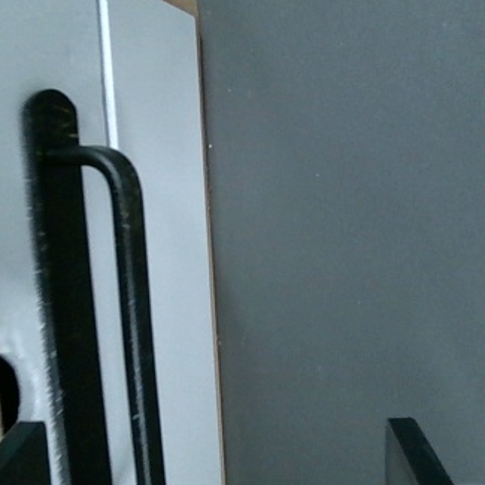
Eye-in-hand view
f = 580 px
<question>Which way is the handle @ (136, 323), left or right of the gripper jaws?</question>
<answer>Left.</answer>
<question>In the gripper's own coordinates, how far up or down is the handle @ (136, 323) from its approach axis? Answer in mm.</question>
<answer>Up 28 mm.</answer>
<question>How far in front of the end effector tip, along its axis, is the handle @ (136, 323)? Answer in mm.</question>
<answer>49 mm.</answer>
